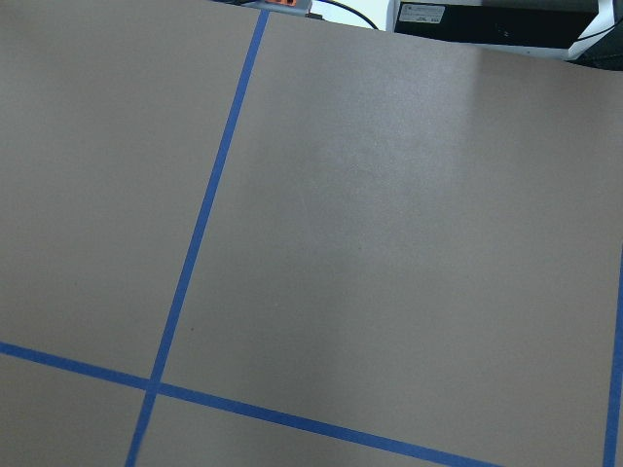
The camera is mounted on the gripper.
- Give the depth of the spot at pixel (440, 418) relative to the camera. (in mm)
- approx. 395 millimetres
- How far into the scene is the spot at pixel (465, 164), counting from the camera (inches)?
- approx. 17.5 inches
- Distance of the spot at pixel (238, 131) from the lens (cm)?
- approx. 46.0 centimetres
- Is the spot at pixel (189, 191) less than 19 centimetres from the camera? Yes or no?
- no
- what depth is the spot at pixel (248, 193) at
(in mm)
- approx. 446 millimetres
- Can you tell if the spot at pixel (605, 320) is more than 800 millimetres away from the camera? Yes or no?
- no
